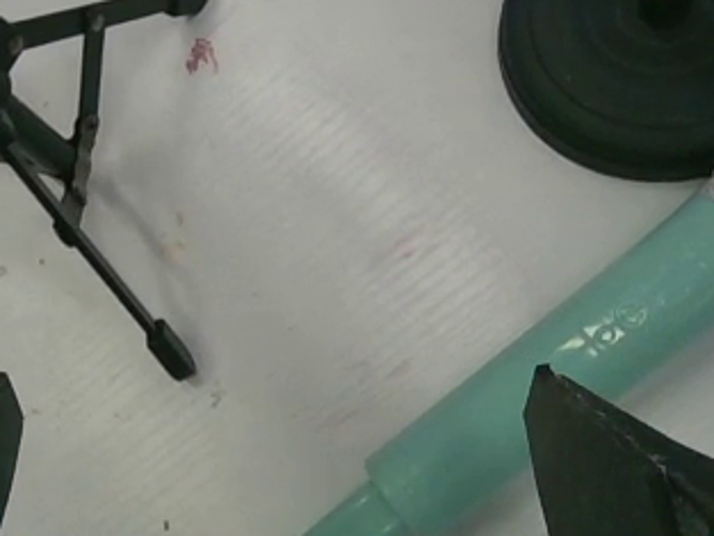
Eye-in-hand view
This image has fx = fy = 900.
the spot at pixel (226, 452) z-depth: 31.0 centimetres.
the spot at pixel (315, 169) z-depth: 33.4 centimetres.
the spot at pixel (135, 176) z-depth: 34.9 centimetres.
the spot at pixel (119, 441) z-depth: 31.8 centimetres.
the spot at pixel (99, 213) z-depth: 34.8 centimetres.
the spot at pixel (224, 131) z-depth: 34.7 centimetres.
